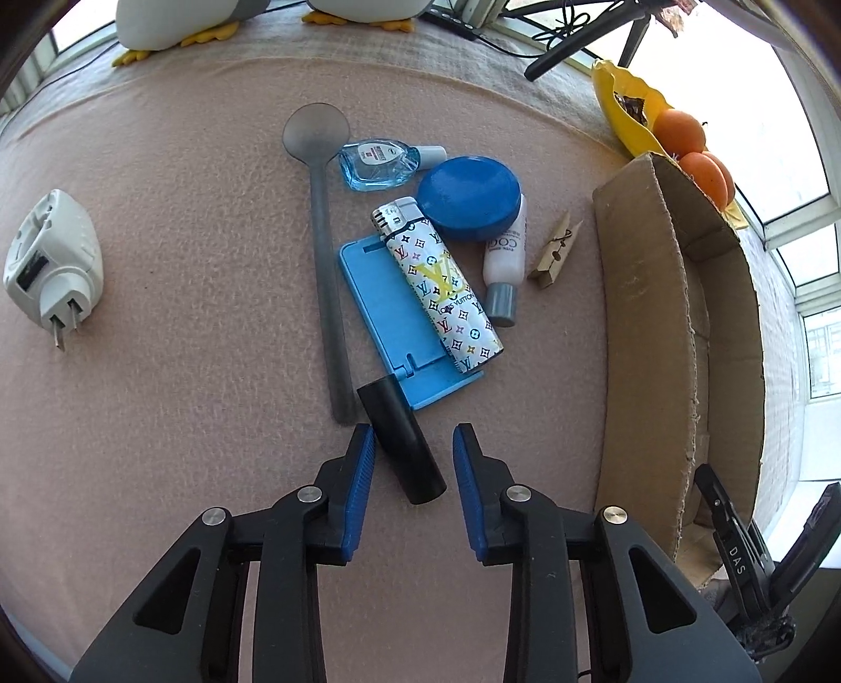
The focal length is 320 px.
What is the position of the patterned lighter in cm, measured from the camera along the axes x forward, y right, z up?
[12.8, 1.5, 1.8]
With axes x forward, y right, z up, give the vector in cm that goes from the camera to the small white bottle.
[13.8, 4.0, 3.5]
